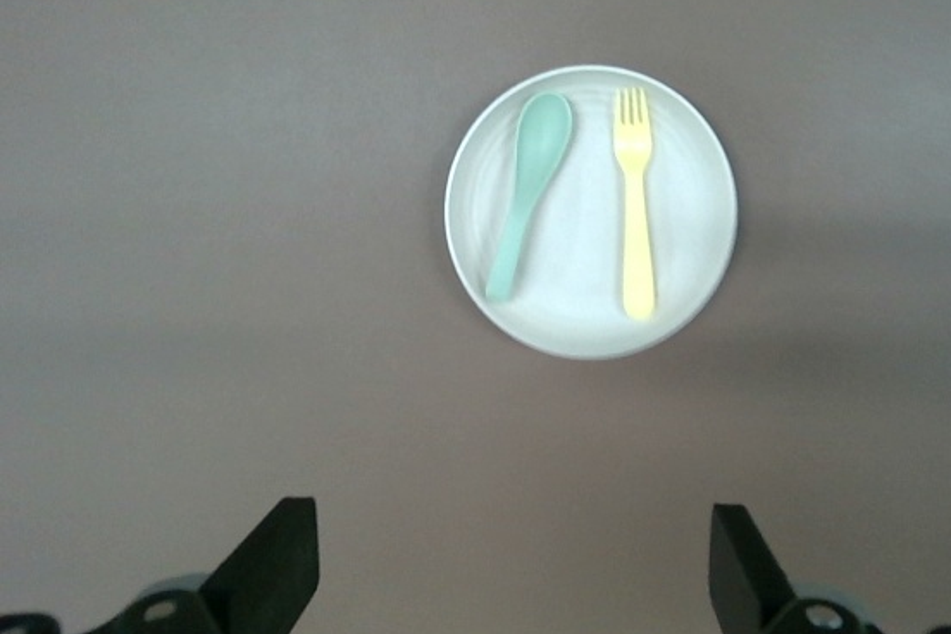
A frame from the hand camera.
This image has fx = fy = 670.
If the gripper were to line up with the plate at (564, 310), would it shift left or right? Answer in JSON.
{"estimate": "right"}

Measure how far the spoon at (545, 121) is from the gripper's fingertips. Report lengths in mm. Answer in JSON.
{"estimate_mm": 340}

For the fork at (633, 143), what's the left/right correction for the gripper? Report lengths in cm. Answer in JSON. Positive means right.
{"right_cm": 6.2}

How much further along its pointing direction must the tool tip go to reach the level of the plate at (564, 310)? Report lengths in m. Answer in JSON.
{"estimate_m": 0.326}

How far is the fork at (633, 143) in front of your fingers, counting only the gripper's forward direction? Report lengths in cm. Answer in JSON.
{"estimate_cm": 31.0}

